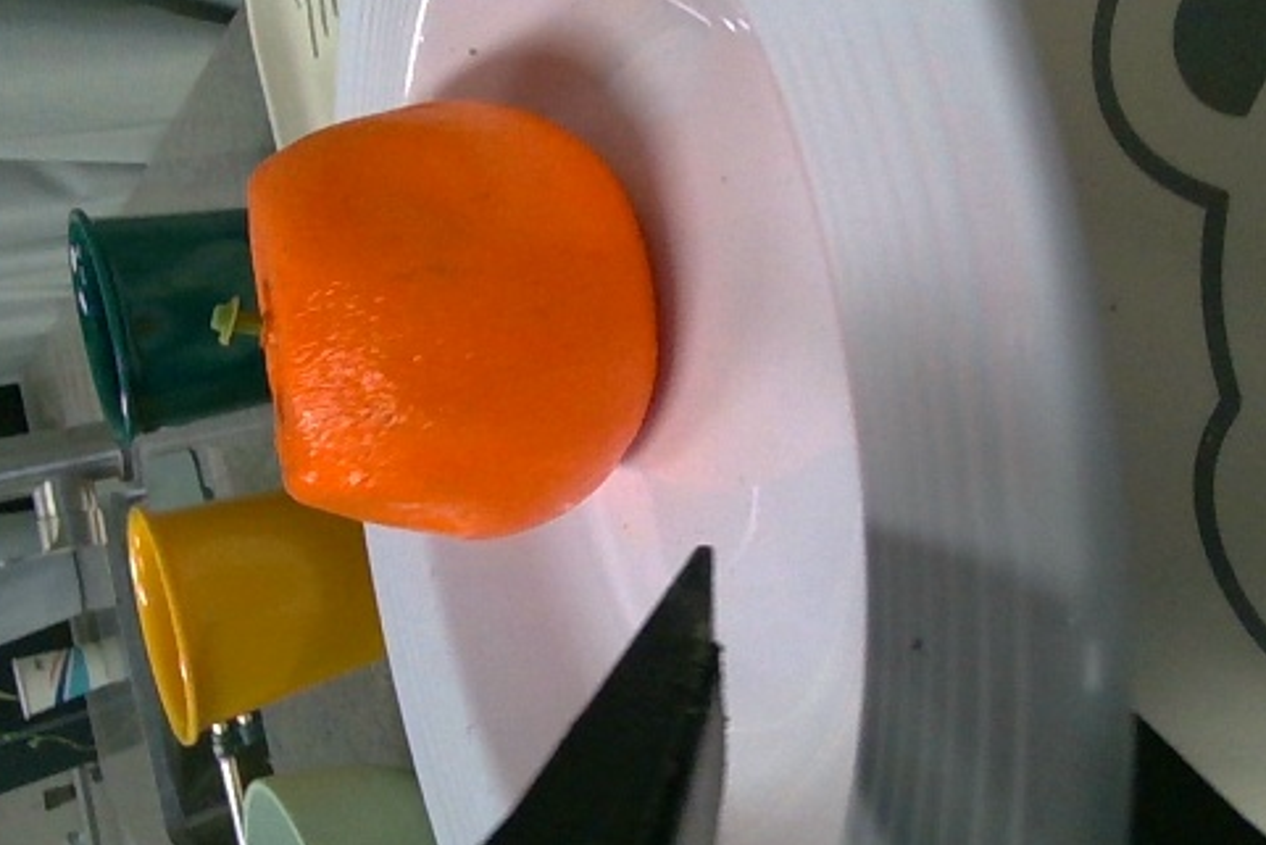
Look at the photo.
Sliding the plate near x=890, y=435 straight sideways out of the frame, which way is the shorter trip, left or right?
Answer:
Right.
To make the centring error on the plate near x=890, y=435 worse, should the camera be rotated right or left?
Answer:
Left.
